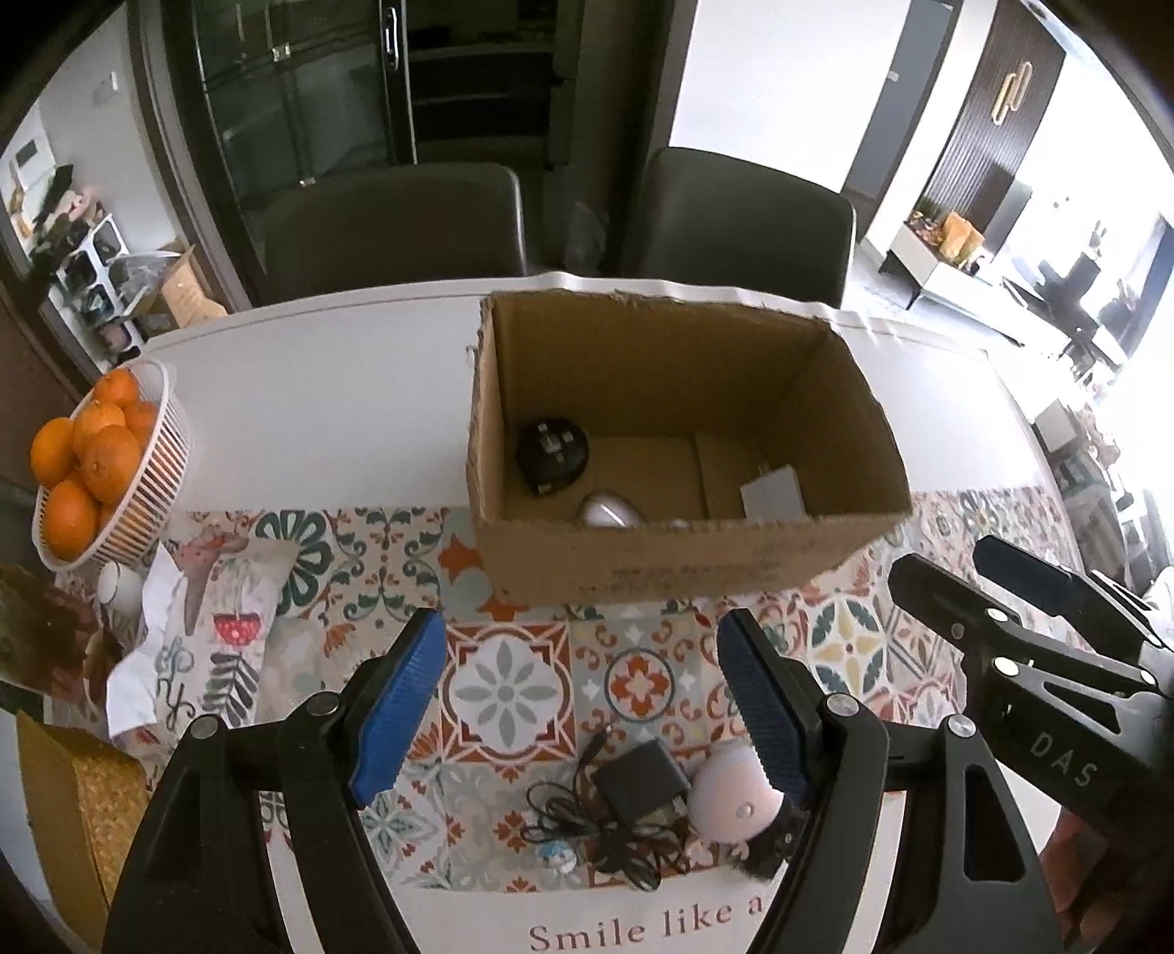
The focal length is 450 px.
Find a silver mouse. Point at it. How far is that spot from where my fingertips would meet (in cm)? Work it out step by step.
Where the fingertips would meet: pixel (581, 616), depth ≈ 13.1 cm
Silver mouse: pixel (601, 508), depth ≈ 30.4 cm
Ahead = object depth - fingertip depth = 30.4 - 13.1 = 17.3 cm
Right of the fingertips ≈ 1.3 cm
Down from the fingertips ≈ -2.9 cm
Distance = √(ahead² + right² + down²) = √(17.3² + 1.3² + (-2.9)²) = 17.6 cm
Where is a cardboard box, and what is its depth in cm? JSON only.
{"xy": [687, 398], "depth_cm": 32.9}
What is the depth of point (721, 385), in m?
0.32
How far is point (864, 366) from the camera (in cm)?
47.1
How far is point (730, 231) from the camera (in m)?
0.59
